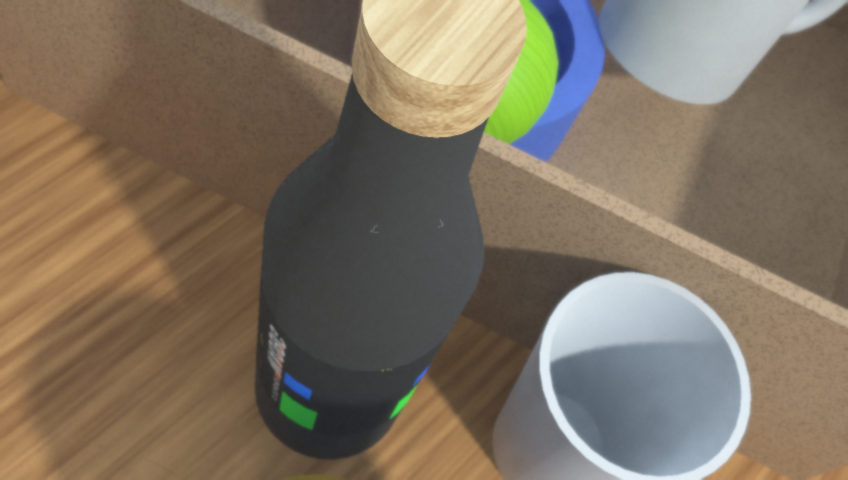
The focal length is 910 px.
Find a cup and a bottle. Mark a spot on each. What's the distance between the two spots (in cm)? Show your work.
Cup: pixel (626, 388), depth ≈ 35.1 cm
Bottle: pixel (380, 225), depth ≈ 20.4 cm
Offset across the image ≈ 10.6 cm
Depth offset = 35.1 - 20.4 = 14.7 cm
Straight-line distance = √(offset across the image² + depth offset²) = √(10.6² + 14.7²) = 18.1 cm
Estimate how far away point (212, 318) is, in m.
0.37
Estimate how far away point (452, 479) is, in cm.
36.1
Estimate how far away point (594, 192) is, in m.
0.29
